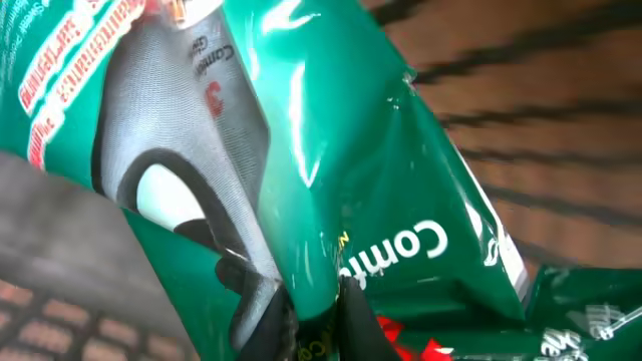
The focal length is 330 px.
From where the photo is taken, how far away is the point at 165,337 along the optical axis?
23.8 centimetres

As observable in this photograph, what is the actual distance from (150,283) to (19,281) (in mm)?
77

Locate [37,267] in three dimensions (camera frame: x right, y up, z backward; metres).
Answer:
(-0.190, -0.057, -0.215)

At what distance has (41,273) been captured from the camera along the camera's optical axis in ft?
0.705

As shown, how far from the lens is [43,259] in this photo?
0.216 meters

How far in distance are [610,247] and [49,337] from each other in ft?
1.897

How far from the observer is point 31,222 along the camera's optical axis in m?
0.212

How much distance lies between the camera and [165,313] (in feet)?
0.793

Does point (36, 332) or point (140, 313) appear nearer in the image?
point (36, 332)

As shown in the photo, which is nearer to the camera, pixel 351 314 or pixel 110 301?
pixel 351 314

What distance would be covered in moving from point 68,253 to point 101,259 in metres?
0.020

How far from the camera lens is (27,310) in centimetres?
19.9

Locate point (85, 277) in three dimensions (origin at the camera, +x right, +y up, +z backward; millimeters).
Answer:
(-164, -67, -224)

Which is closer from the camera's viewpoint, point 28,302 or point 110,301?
point 28,302

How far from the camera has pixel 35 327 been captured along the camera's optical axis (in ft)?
0.636

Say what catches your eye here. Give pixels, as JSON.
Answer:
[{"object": "green pouch", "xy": [331, 181]}]

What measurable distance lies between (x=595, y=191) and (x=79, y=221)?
20.66 inches

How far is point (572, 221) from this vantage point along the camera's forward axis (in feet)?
1.296
